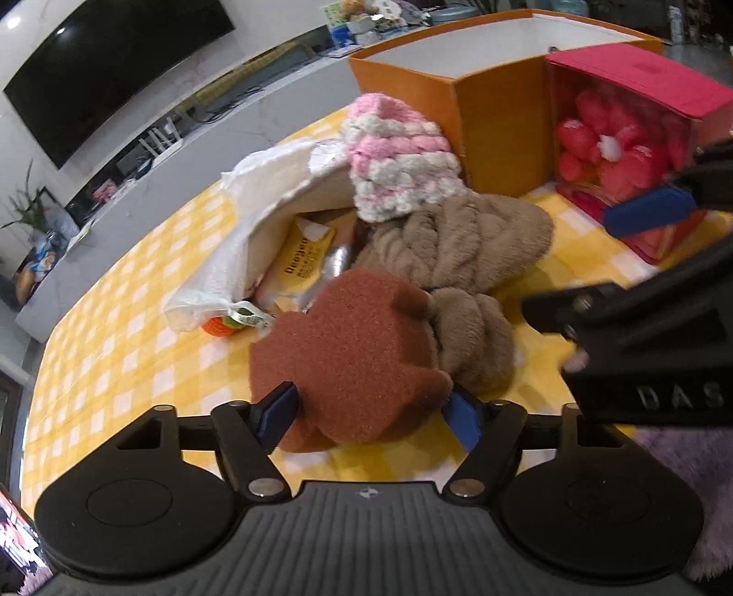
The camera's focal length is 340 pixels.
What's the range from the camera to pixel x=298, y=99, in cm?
~134.2 cm
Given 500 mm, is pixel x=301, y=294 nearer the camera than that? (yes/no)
yes
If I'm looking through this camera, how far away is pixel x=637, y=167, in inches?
~5.0 in
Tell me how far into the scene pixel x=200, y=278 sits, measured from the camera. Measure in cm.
~20.8 cm
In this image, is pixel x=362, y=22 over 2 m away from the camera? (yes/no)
no
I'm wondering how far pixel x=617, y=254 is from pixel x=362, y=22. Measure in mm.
~1718 mm
